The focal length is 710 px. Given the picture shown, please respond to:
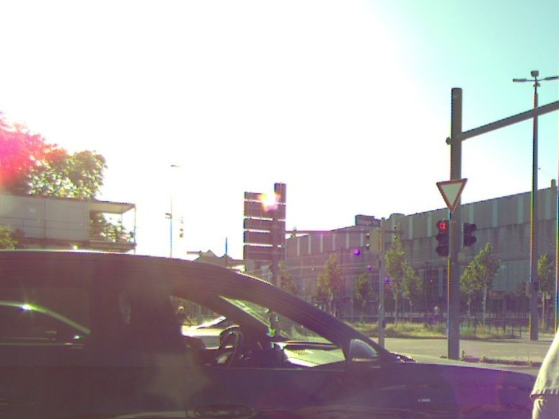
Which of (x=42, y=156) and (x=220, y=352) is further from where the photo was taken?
(x=42, y=156)

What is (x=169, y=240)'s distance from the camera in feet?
149

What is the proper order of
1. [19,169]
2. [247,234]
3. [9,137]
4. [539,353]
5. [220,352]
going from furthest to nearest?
[19,169]
[9,137]
[247,234]
[220,352]
[539,353]

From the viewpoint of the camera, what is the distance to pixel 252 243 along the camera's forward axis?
3375cm

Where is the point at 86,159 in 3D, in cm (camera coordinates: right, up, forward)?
(-1678, 403, 6957)

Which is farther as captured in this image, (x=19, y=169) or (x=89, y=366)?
(x=19, y=169)

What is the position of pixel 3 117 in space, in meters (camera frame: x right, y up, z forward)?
(-19.18, 5.98, 57.05)

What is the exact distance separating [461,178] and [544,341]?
1389cm

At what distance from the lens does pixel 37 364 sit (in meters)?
2.97

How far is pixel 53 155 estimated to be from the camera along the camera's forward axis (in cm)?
6971

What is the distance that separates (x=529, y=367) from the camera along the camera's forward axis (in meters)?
2.50

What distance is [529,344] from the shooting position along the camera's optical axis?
2337 millimetres

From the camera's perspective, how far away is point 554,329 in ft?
7.97

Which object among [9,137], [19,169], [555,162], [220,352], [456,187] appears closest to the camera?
[220,352]

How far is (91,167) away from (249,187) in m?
38.6

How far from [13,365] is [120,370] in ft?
1.32

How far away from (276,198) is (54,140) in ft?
150

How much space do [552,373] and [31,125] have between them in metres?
73.7

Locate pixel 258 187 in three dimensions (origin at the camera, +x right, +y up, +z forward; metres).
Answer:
(-0.83, 0.89, 34.04)

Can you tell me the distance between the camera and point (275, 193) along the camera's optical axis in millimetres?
34315

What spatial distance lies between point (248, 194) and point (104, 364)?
1214 inches

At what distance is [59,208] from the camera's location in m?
49.1

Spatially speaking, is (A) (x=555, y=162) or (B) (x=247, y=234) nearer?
(A) (x=555, y=162)
